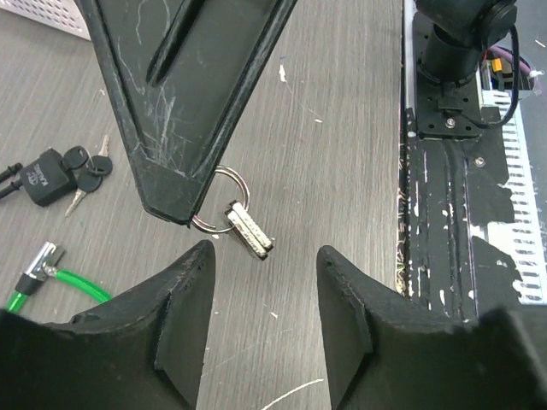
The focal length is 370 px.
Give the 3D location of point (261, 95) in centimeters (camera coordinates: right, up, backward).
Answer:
(-1.5, 14.1, -47.4)

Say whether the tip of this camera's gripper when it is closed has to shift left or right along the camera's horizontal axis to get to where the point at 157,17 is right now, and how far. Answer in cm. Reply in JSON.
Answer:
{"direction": "left", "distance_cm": 2.5}

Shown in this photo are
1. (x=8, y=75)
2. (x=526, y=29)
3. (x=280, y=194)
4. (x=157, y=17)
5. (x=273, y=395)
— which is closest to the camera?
(x=157, y=17)

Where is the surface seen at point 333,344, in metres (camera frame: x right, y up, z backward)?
(0.018, -0.041, -0.107)

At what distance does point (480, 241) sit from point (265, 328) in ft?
0.756

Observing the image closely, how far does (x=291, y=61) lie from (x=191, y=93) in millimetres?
434

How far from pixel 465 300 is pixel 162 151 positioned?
1.139ft

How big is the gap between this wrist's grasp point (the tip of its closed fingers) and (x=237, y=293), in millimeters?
236

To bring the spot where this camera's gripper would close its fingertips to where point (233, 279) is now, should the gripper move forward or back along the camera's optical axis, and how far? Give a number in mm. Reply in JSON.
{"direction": "forward", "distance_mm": 229}

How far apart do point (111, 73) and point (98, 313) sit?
0.057 metres

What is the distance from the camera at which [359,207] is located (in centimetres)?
39.9

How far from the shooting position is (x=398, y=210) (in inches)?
15.56

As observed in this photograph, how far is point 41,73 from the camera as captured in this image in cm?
52.7

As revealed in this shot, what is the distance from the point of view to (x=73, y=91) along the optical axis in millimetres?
506

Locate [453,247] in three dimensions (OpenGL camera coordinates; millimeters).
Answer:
(181, -43, -372)

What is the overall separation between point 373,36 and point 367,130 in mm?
154

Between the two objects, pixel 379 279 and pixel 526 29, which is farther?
pixel 526 29

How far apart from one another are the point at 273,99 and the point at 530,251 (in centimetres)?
32.7

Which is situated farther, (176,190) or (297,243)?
(297,243)

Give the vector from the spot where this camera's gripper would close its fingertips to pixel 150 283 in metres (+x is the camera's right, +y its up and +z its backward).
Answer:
(-0.028, -0.002, 0.051)

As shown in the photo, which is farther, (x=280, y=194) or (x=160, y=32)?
(x=280, y=194)

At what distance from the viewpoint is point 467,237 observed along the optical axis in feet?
1.228

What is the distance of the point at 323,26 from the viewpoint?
1.679ft

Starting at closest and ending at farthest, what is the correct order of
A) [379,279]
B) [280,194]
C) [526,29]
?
[379,279] → [280,194] → [526,29]

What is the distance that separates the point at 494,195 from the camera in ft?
1.275

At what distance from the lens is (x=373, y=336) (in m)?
0.070

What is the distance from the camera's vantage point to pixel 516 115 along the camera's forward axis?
1.401 feet
